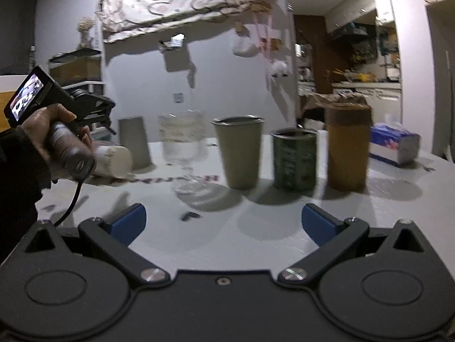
If this photo were printed on thin paper and held up to a light, would the tissue pack located at x=394, y=144 look to the right or left of the green can located at x=294, y=159 when seen from the front?
(a) right
(b) left
(a)
If this photo were flipped vertically, which side of the upright grey tumbler located at x=240, y=152 would the tall brown cup located at x=347, y=146 appear on, left or right?
(a) left
(b) right
(b)
Suppose the tissue pack located at x=394, y=144 stays put and the green can located at x=294, y=159 is blown toward it. Would the green can located at x=294, y=159 drift to the right in the photo?
(a) yes
(b) no
(a)
In the camera's view, which way would the upright grey tumbler located at x=240, y=152 need to slide to line up with the tall brown cup located at x=347, y=146: right or left?
(a) right
(b) left
(a)
